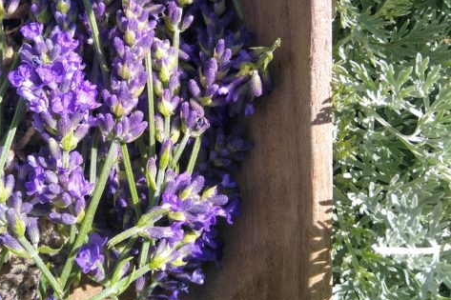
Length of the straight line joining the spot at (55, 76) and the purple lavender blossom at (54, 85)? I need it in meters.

Just about 0.002m.

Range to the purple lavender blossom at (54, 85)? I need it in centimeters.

The camera is 25.8cm from the purple lavender blossom at (54, 85).

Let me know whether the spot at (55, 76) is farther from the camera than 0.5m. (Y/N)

N

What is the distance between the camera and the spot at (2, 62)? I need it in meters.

Roughly 0.274m.

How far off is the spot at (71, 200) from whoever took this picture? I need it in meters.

0.263m from the camera.

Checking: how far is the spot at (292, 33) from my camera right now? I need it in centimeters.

Maybe 27.5cm.

